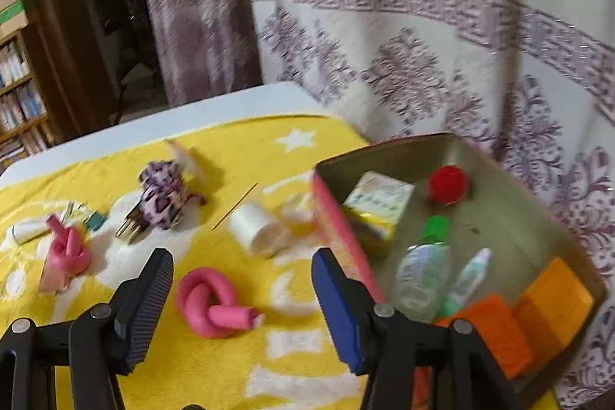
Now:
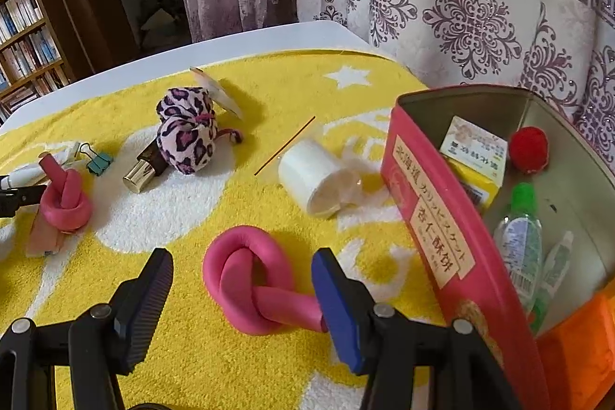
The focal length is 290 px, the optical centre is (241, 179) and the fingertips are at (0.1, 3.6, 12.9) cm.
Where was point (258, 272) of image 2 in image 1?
[213, 298]
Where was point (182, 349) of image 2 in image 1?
[164, 353]
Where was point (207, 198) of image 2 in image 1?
[179, 248]
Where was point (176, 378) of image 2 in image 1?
[160, 373]
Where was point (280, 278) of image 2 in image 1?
[229, 301]
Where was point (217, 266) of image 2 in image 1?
[185, 295]
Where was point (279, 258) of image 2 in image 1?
[229, 288]
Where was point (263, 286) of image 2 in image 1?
[217, 307]
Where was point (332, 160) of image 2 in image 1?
[266, 216]
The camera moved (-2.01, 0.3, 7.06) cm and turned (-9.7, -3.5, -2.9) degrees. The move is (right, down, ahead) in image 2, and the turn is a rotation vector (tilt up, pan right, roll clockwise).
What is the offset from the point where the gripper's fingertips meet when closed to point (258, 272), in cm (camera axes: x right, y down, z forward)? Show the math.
Same point in image 1: (213, 298)
Lens distortion: too large to triangulate
Estimated depth ≈ 15.1 cm
Right of the camera ≈ 0.9 cm
Down from the camera ≈ 5.0 cm
Offset = (right, down, depth) − fingertips = (0.9, 5.0, 15.1) − (0.1, 3.6, 12.9) = (0.8, 1.4, 2.2) cm
If I closed now, would that point be between the fingertips? no
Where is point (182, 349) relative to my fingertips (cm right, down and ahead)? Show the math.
Same point in image 1: (164, 353)
Lens distortion: too large to triangulate
Estimated depth ≈ 13.3 cm
Right of the camera ≈ -3.1 cm
Down from the camera ≈ 9.1 cm
Offset = (right, down, depth) − fingertips = (-3.1, 9.1, 13.3) − (0.1, 3.6, 12.9) = (-3.2, 5.5, 0.4) cm
If I closed now, would that point be between the fingertips? no
